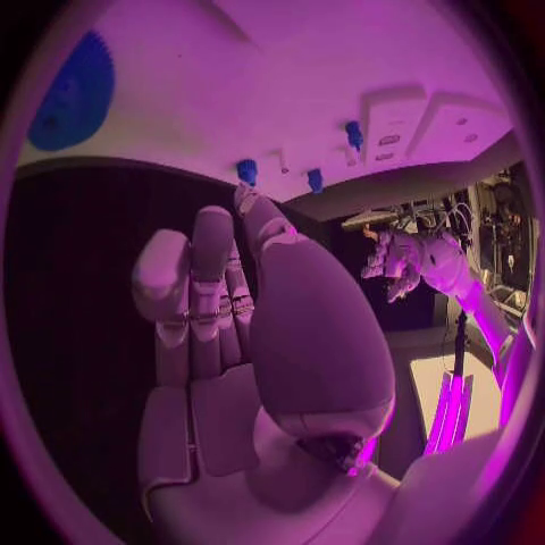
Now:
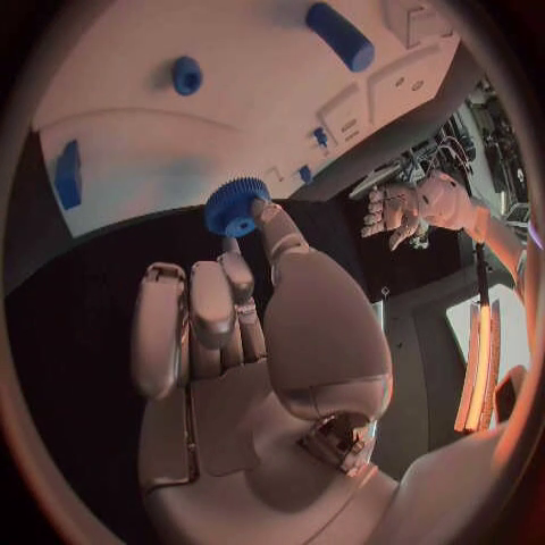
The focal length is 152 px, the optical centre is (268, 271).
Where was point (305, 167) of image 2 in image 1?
[318, 170]
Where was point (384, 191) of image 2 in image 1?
[392, 236]
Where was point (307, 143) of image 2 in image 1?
[333, 136]
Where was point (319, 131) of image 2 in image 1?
[354, 126]
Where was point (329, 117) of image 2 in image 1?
[376, 112]
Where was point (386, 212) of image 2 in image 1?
[389, 258]
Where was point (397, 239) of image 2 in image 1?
[397, 291]
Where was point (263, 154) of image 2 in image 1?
[274, 120]
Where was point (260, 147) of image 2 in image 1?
[273, 103]
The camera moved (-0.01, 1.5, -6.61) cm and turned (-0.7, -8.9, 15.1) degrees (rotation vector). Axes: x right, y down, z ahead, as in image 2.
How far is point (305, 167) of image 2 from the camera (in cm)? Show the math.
Same point in image 1: (318, 170)
Lens distortion: too large to triangulate
Depth by eye ≈ 24.1 cm
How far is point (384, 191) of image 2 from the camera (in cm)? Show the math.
Same point in image 1: (392, 236)
Lens distortion: too large to triangulate
Depth by eye ≈ 26.6 cm
